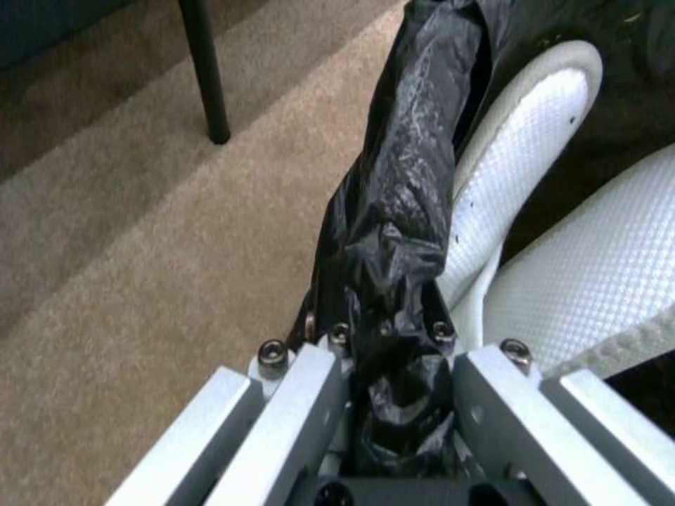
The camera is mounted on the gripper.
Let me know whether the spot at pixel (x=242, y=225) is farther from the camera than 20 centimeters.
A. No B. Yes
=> B
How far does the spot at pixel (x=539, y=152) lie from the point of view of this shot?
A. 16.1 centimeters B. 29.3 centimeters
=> A
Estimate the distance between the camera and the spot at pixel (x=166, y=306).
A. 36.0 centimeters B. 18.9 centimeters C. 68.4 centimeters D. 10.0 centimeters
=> A
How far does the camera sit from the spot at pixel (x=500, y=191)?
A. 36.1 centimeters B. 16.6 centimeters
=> B
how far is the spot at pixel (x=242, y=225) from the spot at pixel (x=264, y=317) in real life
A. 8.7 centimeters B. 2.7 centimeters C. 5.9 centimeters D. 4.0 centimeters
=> A
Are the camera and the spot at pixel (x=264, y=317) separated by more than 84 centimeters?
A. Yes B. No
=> B
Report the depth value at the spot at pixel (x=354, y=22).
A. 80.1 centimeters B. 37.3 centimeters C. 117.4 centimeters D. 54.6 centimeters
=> D
